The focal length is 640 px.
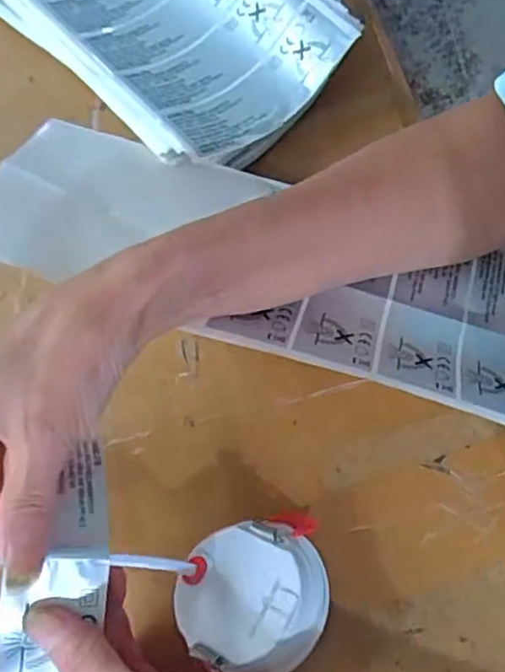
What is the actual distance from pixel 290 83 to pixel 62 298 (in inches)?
8.44

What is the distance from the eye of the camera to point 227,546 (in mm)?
289

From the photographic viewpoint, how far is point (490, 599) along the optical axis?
28.1cm

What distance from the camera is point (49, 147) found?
0.374 metres

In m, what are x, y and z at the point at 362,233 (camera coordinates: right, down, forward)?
(0.054, -0.047, 0.307)

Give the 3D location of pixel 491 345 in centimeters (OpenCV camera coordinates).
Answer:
(12.8, 0.6, 32.9)

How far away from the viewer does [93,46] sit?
0.427 metres

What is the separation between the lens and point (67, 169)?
369 mm

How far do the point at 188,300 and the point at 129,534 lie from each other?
12.7 cm

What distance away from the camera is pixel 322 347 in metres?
0.309

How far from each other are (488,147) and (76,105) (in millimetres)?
276

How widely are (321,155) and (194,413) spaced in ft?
0.584

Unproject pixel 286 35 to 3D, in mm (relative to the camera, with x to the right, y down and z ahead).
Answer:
(24, -175, 401)

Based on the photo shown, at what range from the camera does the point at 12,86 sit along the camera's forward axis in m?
0.475

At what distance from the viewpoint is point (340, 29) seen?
15.19 inches

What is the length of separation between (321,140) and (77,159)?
0.143 metres

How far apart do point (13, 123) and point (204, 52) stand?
0.138 metres

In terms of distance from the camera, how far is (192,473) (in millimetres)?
332
